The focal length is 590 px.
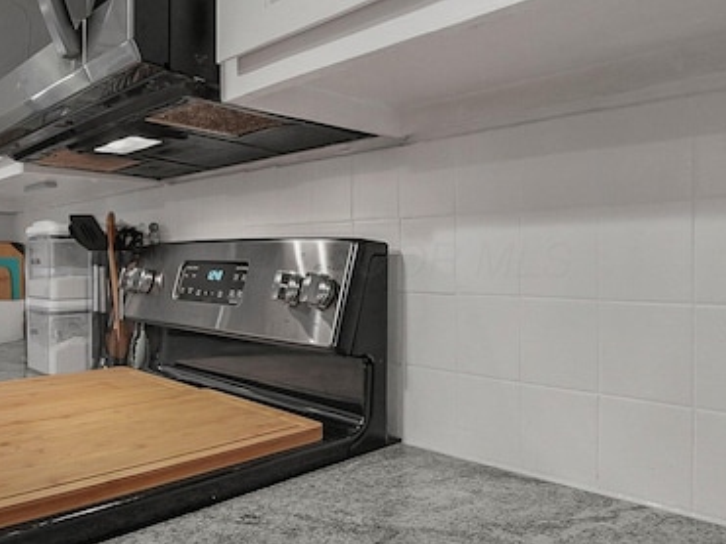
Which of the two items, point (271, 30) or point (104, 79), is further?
point (104, 79)

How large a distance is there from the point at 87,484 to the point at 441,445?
0.47m

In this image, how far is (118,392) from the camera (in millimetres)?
1161

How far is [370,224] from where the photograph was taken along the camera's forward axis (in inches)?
40.2

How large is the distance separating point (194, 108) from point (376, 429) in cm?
55

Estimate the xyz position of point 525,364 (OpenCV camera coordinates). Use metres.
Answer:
(0.23, 0.13, 0.80)

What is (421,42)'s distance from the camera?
1.81 ft

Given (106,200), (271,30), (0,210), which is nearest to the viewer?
(271,30)

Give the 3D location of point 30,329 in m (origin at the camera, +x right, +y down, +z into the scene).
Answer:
(-0.83, 0.14, 1.64)

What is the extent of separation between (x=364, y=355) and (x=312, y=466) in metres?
0.18

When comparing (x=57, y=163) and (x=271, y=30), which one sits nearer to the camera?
(x=271, y=30)

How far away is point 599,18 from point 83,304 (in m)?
1.41

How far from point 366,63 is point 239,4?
0.20 metres

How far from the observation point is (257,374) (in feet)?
3.95

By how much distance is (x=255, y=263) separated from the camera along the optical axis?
1.10 meters

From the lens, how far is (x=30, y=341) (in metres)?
1.64

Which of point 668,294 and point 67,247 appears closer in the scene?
point 668,294

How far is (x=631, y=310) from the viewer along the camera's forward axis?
675 millimetres

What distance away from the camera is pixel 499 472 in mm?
815

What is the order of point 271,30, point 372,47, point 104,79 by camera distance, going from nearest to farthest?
point 372,47
point 271,30
point 104,79

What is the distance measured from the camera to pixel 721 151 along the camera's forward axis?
598 millimetres

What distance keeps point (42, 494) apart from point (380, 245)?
53 cm

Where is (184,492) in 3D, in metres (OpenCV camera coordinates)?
(-0.20, 0.25, 0.72)
